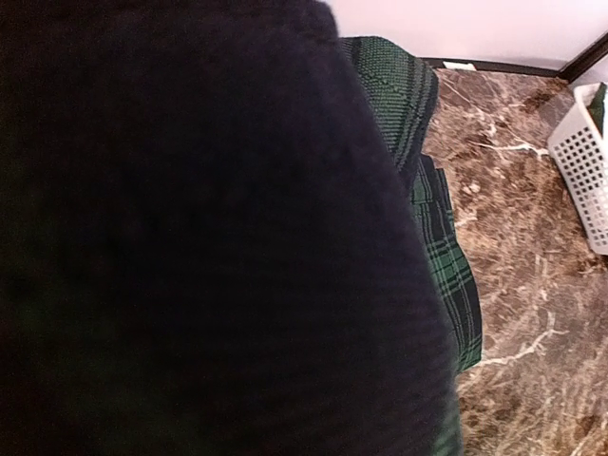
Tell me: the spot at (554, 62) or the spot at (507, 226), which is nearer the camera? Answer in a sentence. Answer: The spot at (507, 226) is the nearer one.
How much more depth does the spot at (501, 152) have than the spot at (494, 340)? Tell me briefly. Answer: About 69 mm further away.
